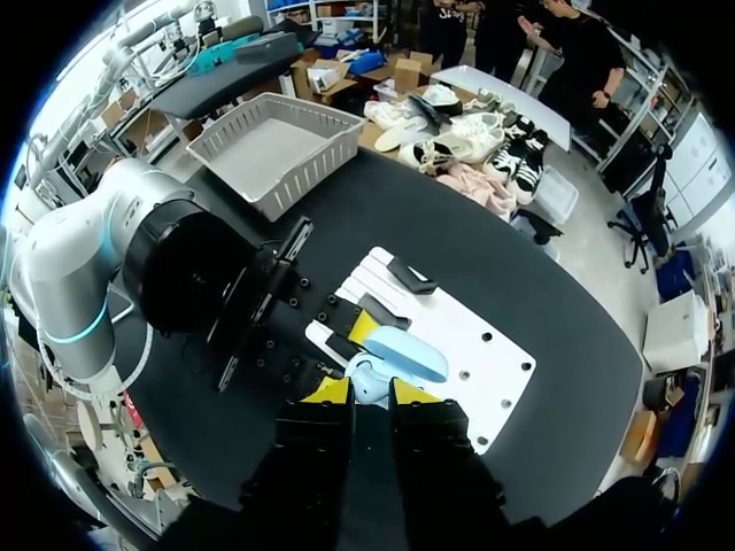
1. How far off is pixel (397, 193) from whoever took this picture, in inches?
15 inches
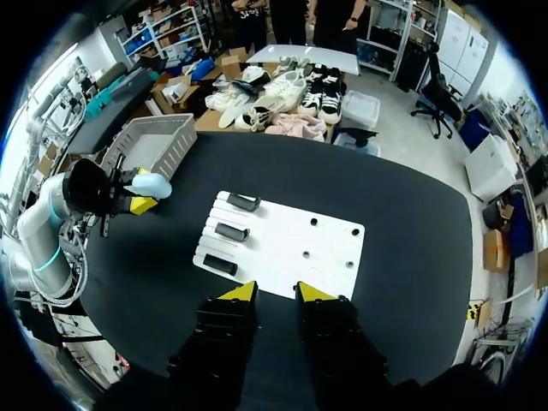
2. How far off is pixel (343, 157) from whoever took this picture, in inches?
15 inches
